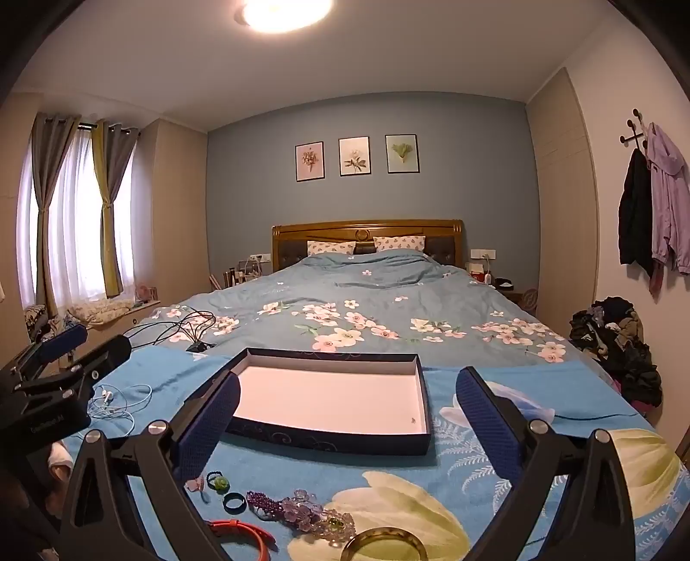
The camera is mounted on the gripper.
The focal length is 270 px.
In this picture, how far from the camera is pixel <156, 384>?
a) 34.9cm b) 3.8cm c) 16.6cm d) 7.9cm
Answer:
a
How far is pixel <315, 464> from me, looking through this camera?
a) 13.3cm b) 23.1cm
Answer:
b
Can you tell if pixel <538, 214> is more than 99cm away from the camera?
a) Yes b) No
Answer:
a
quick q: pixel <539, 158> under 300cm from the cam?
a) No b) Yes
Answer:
b
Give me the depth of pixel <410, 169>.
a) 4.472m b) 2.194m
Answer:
b
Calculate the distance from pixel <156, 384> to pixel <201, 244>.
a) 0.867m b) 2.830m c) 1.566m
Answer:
b
